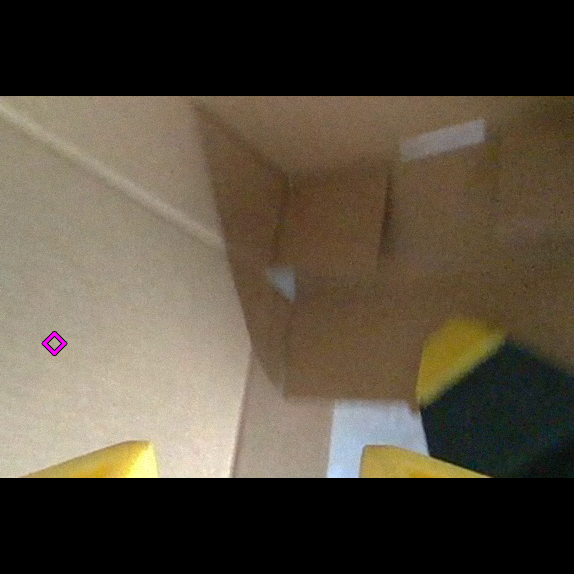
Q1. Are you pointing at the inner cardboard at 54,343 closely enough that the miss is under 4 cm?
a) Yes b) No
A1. b

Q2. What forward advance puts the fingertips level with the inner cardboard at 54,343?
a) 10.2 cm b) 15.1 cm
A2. a

